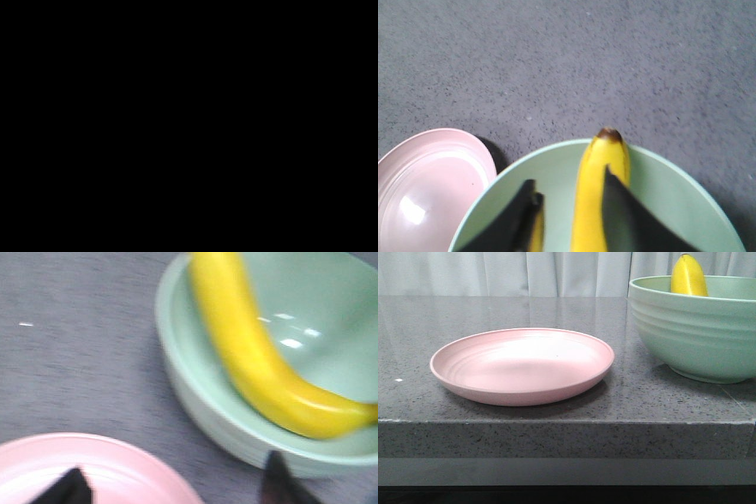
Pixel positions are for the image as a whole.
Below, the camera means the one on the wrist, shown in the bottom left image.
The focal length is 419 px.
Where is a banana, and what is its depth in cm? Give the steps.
Pixel: (253, 347)
Opposite edges: (188, 266), (350, 432)
Size in pixels = sqrt((350 - 188)^2 + (432 - 266)^2) = 232 px
Real size ≈ 16.5 cm
Distance = focal length * real size / size in pixels = 419 * 16.5 / 232 = 29.8 cm
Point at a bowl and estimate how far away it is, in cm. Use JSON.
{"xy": [355, 347], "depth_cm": 34.7}
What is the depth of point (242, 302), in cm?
28.9
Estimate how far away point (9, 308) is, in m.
0.37
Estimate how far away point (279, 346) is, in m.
0.37
